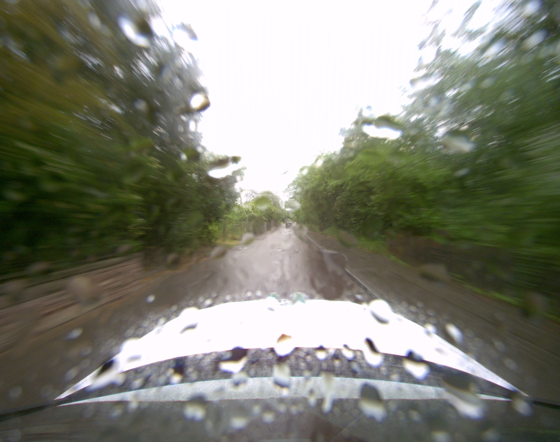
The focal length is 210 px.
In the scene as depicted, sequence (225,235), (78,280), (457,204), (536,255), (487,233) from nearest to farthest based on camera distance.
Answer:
(536,255), (78,280), (487,233), (457,204), (225,235)

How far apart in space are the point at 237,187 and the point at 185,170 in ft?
13.1

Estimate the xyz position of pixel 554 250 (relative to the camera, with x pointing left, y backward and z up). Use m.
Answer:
(-3.58, -2.77, -0.40)

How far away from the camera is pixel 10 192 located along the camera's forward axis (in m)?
2.51

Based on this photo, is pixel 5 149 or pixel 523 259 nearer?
pixel 5 149

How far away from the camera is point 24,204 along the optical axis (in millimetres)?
2418

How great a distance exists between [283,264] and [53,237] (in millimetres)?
5683

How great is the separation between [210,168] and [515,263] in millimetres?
10771

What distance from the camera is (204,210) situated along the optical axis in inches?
429

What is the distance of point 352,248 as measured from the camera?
9.50 m

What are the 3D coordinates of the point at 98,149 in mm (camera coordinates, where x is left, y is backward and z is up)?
(3043, -3431, 1139)

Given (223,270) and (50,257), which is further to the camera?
(223,270)

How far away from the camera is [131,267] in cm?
439

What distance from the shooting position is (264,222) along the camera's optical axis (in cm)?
2993

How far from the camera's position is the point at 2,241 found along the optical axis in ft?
8.62

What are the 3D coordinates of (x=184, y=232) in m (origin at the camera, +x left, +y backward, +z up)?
(3.08, -6.53, -0.40)

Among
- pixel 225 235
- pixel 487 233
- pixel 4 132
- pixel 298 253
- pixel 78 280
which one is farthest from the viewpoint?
pixel 225 235

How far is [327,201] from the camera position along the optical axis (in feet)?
45.1

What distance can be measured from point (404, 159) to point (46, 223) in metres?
8.46

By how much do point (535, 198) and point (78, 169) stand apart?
584 centimetres

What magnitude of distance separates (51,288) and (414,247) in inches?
286

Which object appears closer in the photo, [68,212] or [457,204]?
[68,212]

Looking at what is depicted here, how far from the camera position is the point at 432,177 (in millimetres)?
5126
